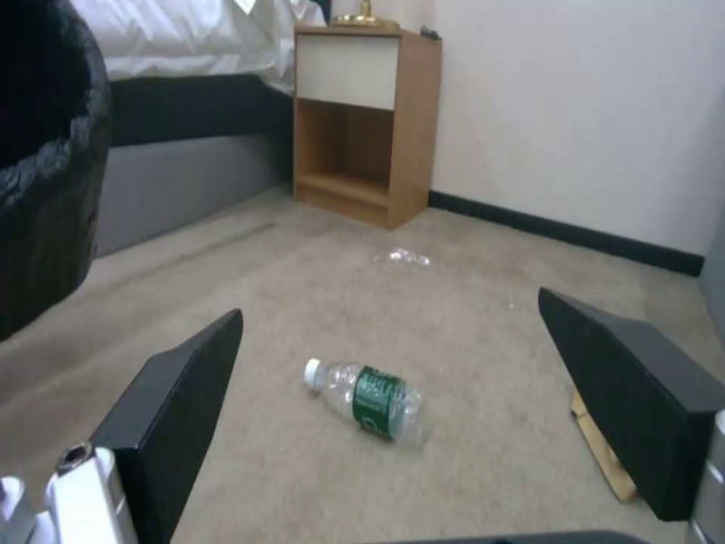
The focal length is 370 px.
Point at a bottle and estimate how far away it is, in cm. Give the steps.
Position in the image: (366, 395)
Edges: (305, 375), (421, 419)
Apparent size = √((421 − 305)² + (419 − 375)²) = 124 px
Physical size ≈ 17.3 cm
Distance from the camera = focal length × physical size / apparent size = 370 × 17.3 / 124 = 51.6 cm
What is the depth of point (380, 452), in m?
0.483
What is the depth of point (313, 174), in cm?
135.7
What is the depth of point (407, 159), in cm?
119.2
